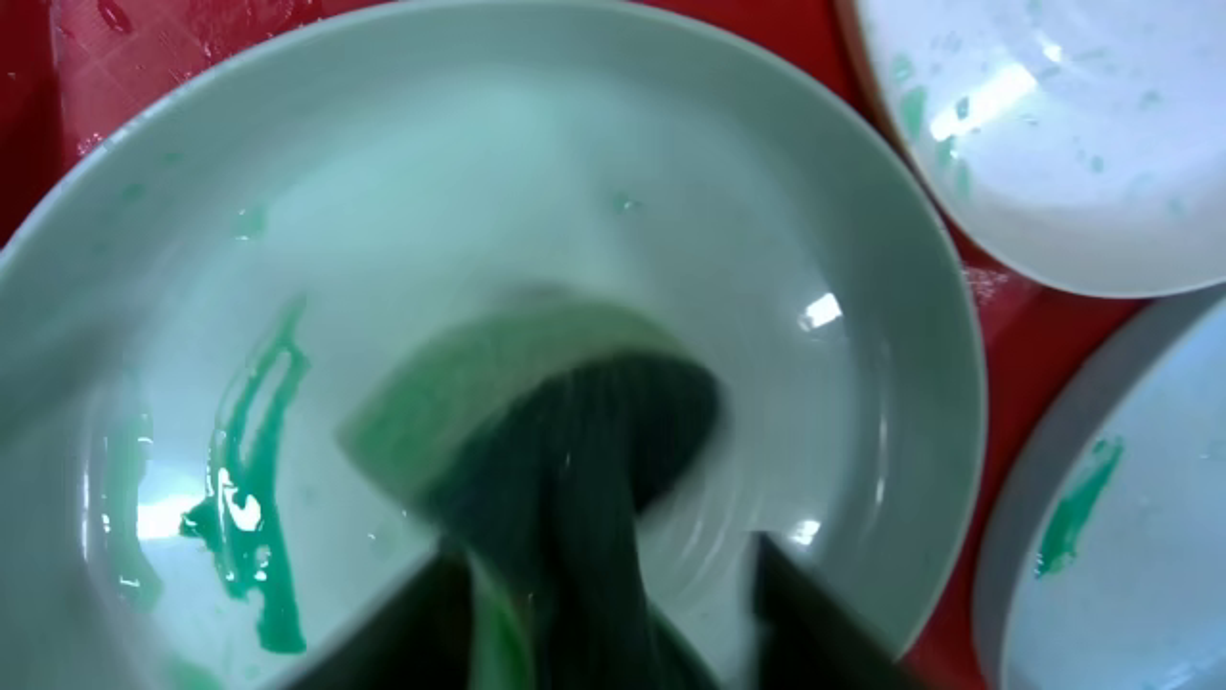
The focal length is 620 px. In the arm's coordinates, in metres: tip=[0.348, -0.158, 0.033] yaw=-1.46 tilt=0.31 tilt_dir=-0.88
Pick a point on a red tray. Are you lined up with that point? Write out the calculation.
Red tray: at (129, 46)
Where the gripper would land: (564, 458)
Offset right in the picture ~ -0.066 m
Offset up in the picture ~ 0.076 m
Picture right, in the arm's axes = (cos(yaw), sin(yaw)) = (cos(-1.46), sin(-1.46)) = (0.111, -0.994)
Picture up, in the arm's axes = (-sin(yaw), cos(yaw)) = (0.994, 0.111)
Move = offset right * picture right + offset up * picture up = -0.066 * (0.111, -0.994) + 0.076 * (0.994, 0.111) = (0.068, 0.074) m
Goal = tip + move = (0.348, -0.158) + (0.068, 0.074) = (0.416, -0.084) m
Length of the move = sqrt(0.068**2 + 0.074**2) = 0.100 m
Lined up (within 0.02 m)? 0.100 >= 0.02, so no
